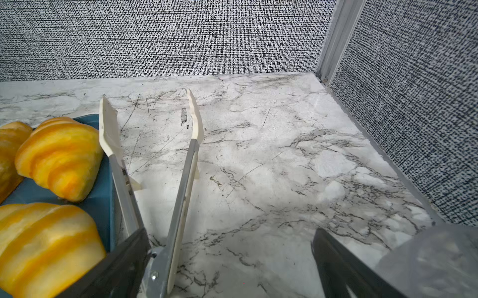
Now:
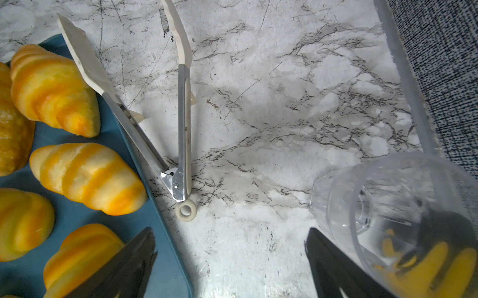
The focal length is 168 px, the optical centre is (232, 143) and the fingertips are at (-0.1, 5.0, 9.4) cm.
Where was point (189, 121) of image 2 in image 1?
[190, 192]
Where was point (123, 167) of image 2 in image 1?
[94, 241]
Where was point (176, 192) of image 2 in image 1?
[153, 286]
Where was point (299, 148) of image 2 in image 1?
[312, 238]
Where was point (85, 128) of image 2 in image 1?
[73, 189]
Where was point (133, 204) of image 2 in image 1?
out of view
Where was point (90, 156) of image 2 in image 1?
[62, 219]
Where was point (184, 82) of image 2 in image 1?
[192, 154]
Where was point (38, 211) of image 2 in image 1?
out of view
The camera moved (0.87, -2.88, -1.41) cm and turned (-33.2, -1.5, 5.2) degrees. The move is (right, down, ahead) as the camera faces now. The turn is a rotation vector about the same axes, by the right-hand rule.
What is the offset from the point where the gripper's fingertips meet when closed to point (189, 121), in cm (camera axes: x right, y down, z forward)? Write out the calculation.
In image 1: (190, 192)
Lens distortion: small, but non-square pixels can throw off triangulation
Depth ≈ 18.6 cm
Right of the camera = (x - centre x) * depth / focal length = (189 - 232) * 18.6 / 168 = -4.8 cm
Down from the camera = (y - centre y) * depth / focal length = (121 - 143) * 18.6 / 168 = -2.4 cm
From the fingertips = (right, down, depth) - fingertips = (-4.8, -2.4, 18.6) - (-0.1, 5.0, 9.4) = (-4.7, -7.4, 9.2) cm
If I closed now, would that point be between the fingertips? no
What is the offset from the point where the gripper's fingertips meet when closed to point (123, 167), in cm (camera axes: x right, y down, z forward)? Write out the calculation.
In image 1: (94, 241)
Lens distortion: small, but non-square pixels can throw off triangulation
Depth ≈ 18.3 cm
Right of the camera = (x - centre x) * depth / focal length = (123 - 232) * 18.3 / 168 = -11.9 cm
Down from the camera = (y - centre y) * depth / focal length = (167 - 143) * 18.3 / 168 = 2.6 cm
From the fingertips = (right, down, depth) - fingertips = (-11.9, 2.6, 18.3) - (-0.1, 5.0, 9.4) = (-11.8, -2.4, 8.9) cm
If I closed now, would that point be between the fingertips? no
